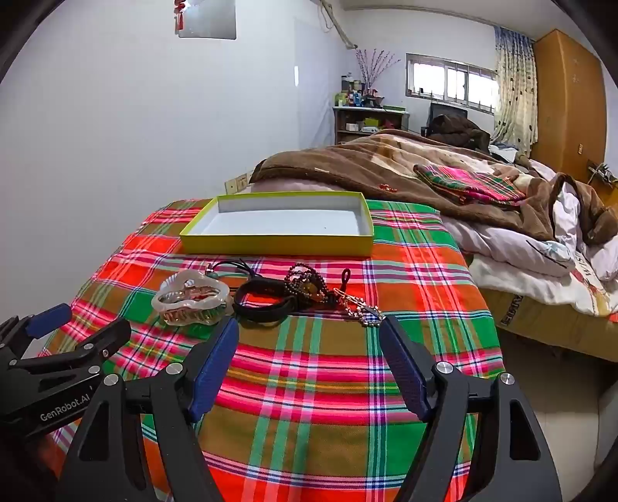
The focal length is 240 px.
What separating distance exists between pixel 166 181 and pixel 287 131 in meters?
1.02

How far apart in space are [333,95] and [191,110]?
1.66m

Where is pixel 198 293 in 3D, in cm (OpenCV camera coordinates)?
(-11.2, 3.5, 22.7)

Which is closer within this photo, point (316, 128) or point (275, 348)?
point (275, 348)

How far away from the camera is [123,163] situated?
27.43 inches

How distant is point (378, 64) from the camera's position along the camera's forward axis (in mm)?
1869

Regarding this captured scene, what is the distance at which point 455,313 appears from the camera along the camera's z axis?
219mm

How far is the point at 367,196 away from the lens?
55.3 cm

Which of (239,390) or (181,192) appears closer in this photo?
(239,390)

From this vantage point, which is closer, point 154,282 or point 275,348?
point 275,348

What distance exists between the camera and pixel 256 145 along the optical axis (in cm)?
136.7

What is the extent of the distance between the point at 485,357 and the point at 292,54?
6.625 ft

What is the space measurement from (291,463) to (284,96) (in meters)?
1.85

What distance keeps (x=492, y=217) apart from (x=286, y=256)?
1.725 feet

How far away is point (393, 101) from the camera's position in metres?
2.06

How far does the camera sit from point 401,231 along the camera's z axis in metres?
0.36

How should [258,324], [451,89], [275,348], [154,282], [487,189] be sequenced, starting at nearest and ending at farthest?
[275,348] → [258,324] → [154,282] → [487,189] → [451,89]

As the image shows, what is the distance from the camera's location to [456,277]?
263 mm

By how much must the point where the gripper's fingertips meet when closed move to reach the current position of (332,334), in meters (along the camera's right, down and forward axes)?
(0.023, 0.035, 0.087)

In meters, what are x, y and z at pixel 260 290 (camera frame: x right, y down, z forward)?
(-0.051, 0.034, 0.259)

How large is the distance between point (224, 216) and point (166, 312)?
258mm

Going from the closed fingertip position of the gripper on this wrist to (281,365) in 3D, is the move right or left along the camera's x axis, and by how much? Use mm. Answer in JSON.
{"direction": "left", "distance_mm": 23}

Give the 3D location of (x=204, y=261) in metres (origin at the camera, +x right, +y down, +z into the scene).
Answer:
(-0.145, 0.003, 0.315)

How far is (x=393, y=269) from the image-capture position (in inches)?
11.21

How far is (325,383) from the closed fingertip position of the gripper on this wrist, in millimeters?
81

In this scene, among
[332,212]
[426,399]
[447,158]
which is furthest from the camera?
[447,158]

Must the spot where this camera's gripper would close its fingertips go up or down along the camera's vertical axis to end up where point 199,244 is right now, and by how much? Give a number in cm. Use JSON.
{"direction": "up", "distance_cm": 5.8}
